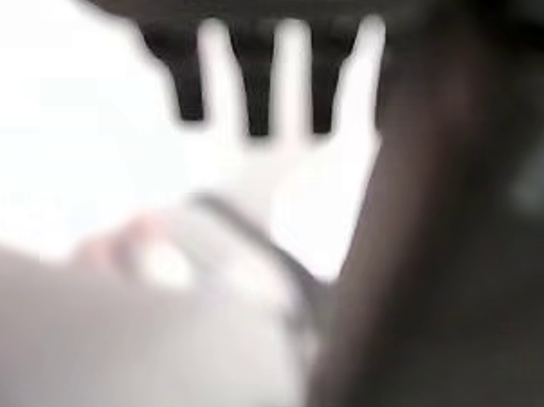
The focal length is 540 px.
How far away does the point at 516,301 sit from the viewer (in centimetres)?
5.3

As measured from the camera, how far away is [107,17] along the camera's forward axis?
6.3cm

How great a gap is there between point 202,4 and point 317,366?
0.164 ft

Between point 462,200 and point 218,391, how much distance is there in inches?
3.85

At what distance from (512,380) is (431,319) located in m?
0.012

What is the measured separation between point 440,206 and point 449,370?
21 millimetres

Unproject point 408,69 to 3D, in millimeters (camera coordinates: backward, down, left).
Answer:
(-54, -13, -14)

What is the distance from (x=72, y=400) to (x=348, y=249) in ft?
0.221

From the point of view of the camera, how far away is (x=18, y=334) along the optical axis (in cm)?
10.3

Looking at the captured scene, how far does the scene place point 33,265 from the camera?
0.384ft

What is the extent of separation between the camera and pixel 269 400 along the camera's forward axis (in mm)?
139

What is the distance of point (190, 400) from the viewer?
12.3 cm

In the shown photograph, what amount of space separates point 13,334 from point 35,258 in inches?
0.80

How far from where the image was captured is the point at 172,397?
12.0 centimetres

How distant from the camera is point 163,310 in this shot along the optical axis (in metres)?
0.139

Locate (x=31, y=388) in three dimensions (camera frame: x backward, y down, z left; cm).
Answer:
(-10.0, 3.3, 4.3)

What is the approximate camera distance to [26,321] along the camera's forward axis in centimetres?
10.6

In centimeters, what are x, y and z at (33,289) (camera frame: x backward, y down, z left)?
(-11.2, 1.7, 4.8)
